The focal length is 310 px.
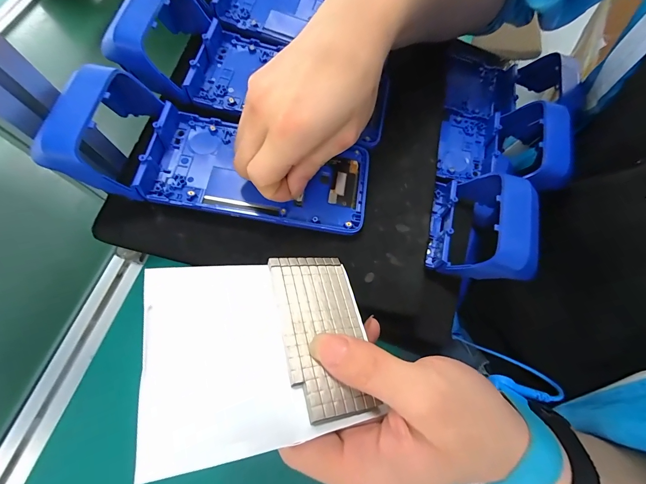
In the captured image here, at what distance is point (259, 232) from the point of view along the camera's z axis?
0.775 feet

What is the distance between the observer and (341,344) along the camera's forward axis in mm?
161

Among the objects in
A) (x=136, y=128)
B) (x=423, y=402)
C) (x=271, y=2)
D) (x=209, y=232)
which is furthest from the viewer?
(x=271, y=2)

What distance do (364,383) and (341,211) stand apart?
0.428 ft

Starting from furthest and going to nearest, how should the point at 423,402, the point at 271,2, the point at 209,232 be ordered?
the point at 271,2, the point at 209,232, the point at 423,402

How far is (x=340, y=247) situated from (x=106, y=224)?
0.572ft

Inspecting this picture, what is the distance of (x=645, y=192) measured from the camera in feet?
0.573

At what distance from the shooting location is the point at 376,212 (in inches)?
9.88

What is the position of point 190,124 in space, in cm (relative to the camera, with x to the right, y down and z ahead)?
(-10.8, -9.6, 25.5)

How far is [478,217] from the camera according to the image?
0.292m

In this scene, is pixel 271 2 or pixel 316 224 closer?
pixel 316 224

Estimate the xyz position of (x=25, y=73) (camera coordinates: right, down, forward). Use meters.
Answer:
(-0.190, -0.108, 0.199)

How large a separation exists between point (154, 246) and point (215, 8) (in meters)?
0.220

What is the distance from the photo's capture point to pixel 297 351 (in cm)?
16.3

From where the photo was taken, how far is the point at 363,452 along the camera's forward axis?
5.58 inches

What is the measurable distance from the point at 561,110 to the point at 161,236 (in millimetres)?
343

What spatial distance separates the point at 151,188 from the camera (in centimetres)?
23.1

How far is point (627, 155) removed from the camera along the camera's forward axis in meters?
0.210

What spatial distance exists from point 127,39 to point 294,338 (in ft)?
0.793

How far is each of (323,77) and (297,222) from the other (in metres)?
0.099

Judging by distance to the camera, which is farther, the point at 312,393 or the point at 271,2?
the point at 271,2

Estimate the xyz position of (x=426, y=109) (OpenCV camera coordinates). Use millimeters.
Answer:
(100, -128, 299)

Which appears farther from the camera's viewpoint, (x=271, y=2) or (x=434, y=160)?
(x=271, y=2)
